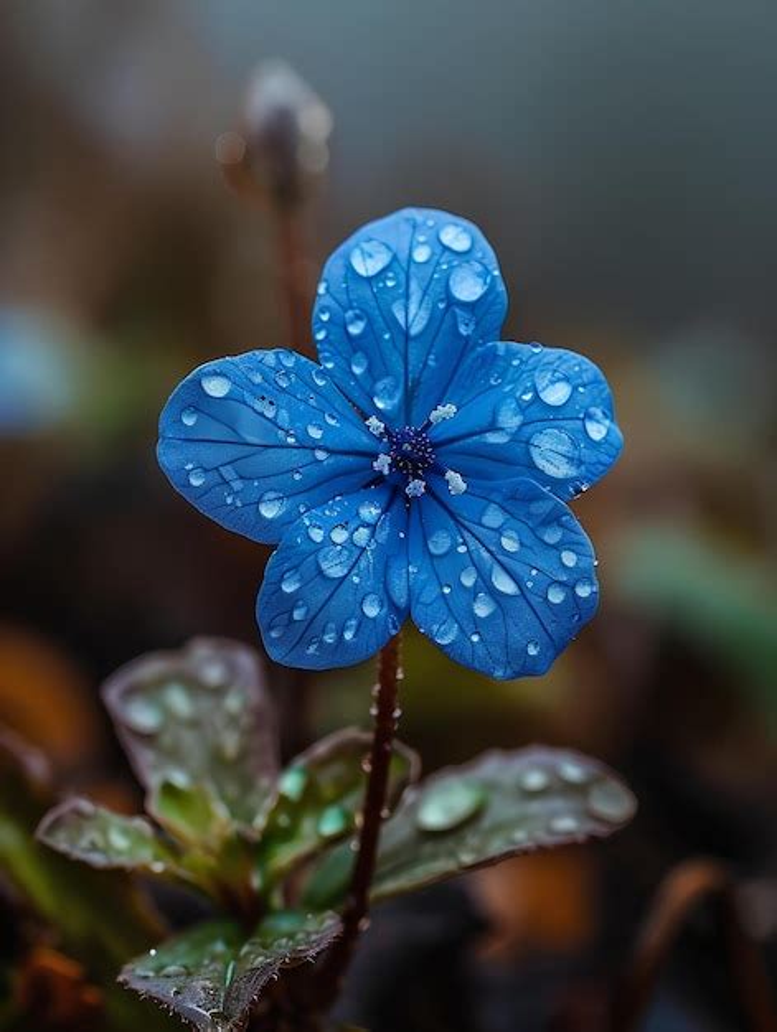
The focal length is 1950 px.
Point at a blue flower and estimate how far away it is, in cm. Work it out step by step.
Location: (403, 460)
Edges: (324, 269), (515, 675)
Span in the image = √((515 - 324)² + (675 - 269)²) = 449 px
Real span ≈ 2.3 cm
Distance = focal length × real span / span in the image = 1950 × 2.3 / 449 = 10.0 cm
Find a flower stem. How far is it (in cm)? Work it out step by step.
Location: (368, 820)
Edges: (329, 1004), (398, 635)
Span in the image = √((398 - 329)² + (1004 - 635)²) = 375 px
Real span ≈ 2.0 cm
Distance = focal length × real span / span in the image = 1950 × 2.0 / 375 = 10.4 cm
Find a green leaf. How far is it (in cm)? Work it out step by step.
Location: (482, 820)
Edges: (307, 882), (614, 777)
Span in the image = √((614 - 307)² + (882 - 777)²) = 324 px
Real span ≈ 2.0 cm
Distance = focal length × real span / span in the image = 1950 × 2.0 / 324 = 12.0 cm
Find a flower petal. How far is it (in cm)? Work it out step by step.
Location: (263, 440)
Edges: (160, 436), (376, 447)
Span in the image = √((376 - 160)² + (447 - 436)²) = 216 px
Real span ≈ 1.1 cm
Distance = focal length × real span / span in the image = 1950 × 1.1 / 216 = 9.9 cm
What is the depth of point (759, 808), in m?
0.17
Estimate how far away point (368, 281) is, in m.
0.10
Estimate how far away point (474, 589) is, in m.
0.10
